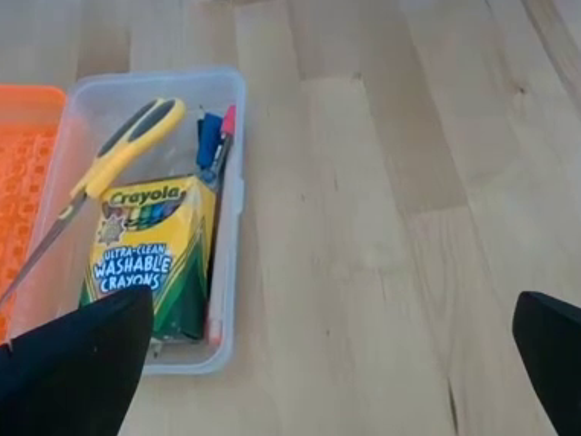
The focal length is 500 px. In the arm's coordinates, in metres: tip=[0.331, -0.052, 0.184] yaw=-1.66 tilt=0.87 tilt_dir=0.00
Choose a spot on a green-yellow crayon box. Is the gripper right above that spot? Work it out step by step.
Green-yellow crayon box: pixel (145, 255)
Spot straight below the gripper: (346, 429)
Offset right in the image ≈ -0.112 m
Offset up in the image ≈ 0.091 m
Image right, in the arm's axes = (cos(yaw), sin(yaw)) = (cos(-1.66), sin(-1.66)) = (-0.089, -0.996)
Image up, in the arm's axes = (-sin(yaw), cos(yaw)) = (0.996, -0.089)
Move = offset right × image right + offset up × image up = -0.112 × (-0.089, -0.996) + 0.091 × (0.996, -0.089) = (0.101, 0.103) m
New position = tip + move = (0.331, -0.052) + (0.101, 0.103) = (0.432, 0.051) m
Distance to move = √(0.101² + 0.103²) = 0.144 m
Lined up (within 0.02 m)? 0.144 ≥ 0.02, so no
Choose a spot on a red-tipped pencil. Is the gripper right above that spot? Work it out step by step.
Red-tipped pencil: pixel (226, 118)
Spot straight below the gripper: (346, 429)
Offset right in the image ≈ -0.073 m
Offset up in the image ≈ 0.206 m
Image right, in the arm's axes = (cos(yaw), sin(yaw)) = (cos(-1.66), sin(-1.66)) = (-0.089, -0.996)
Image up, in the arm's axes = (-sin(yaw), cos(yaw)) = (0.996, -0.089)
Move = offset right × image right + offset up × image up = -0.073 × (-0.089, -0.996) + 0.206 × (0.996, -0.089) = (0.212, 0.054) m
New position = tip + move = (0.331, -0.052) + (0.212, 0.054) = (0.543, 0.002) m
Distance to move = √(0.212² + 0.054²) = 0.219 m
Lined up (within 0.02 m)? 0.219 ≥ 0.02, so no
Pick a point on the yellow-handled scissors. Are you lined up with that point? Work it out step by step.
Yellow-handled scissors: pixel (125, 137)
Spot straight below the gripper: (346, 429)
Offset right in the image ≈ -0.142 m
Offset up in the image ≈ 0.189 m
Image right, in the arm's axes = (cos(yaw), sin(yaw)) = (cos(-1.66), sin(-1.66)) = (-0.089, -0.996)
Image up, in the arm's axes = (-sin(yaw), cos(yaw)) = (0.996, -0.089)
Move = offset right × image right + offset up × image up = -0.142 × (-0.089, -0.996) + 0.189 × (0.996, -0.089) = (0.201, 0.125) m
New position = tip + move = (0.331, -0.052) + (0.201, 0.125) = (0.532, 0.073) m
Distance to move = √(0.201² + 0.125²) = 0.237 m
Lined up (within 0.02 m)? 0.237 ≥ 0.02, so no
